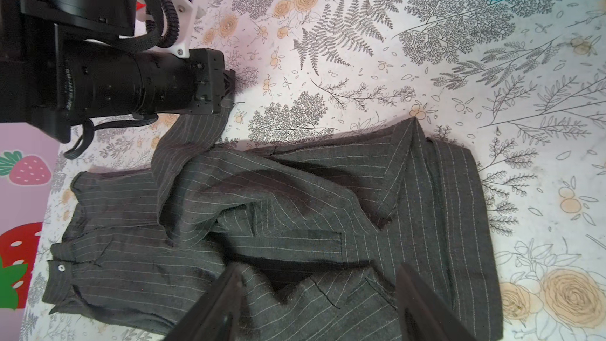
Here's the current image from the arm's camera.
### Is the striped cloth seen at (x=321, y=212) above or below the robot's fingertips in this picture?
above

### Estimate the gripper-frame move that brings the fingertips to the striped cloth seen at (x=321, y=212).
right by 5 mm / down by 88 mm / forward by 133 mm

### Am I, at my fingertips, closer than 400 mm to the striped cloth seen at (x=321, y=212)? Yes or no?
yes

